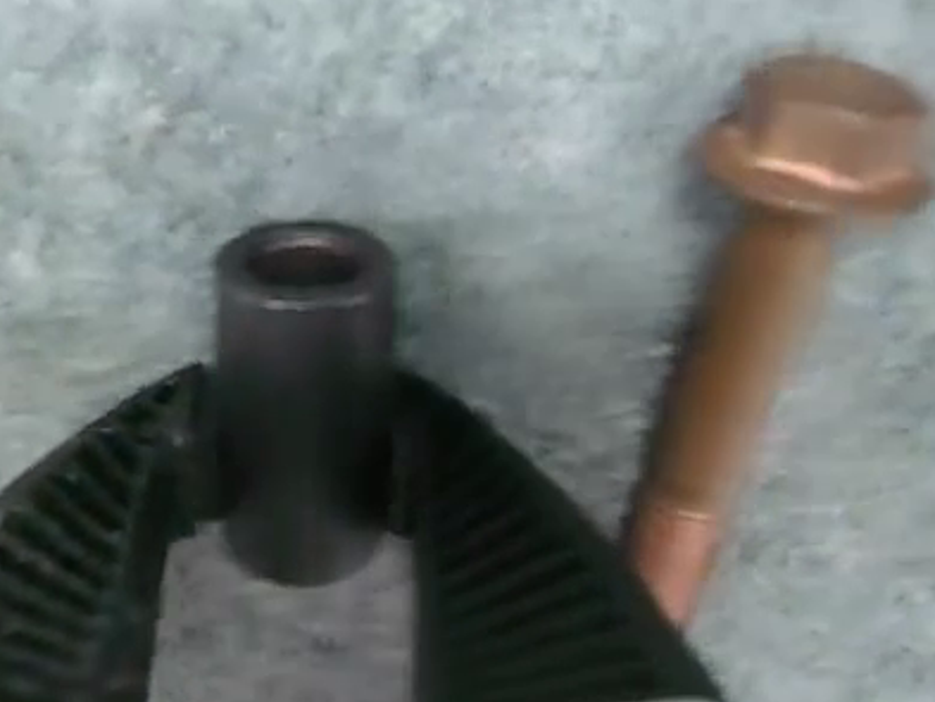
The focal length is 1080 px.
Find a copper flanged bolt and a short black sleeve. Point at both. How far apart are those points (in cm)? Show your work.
Copper flanged bolt: at (760, 329), depth ≈ 10.9 cm
Short black sleeve: at (300, 334), depth ≈ 9.9 cm
Difference across the image ≈ 4.6 cm
Depth difference = 10.9 - 9.9 = 1.0 cm
Straight-line distance = sqrt(difference across the image^2 + depth difference^2) = sqrt(4.6^2 + 1.0^2) = 4.7 cm
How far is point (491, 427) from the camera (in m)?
0.113
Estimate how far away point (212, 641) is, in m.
0.137
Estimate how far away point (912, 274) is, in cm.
11.1
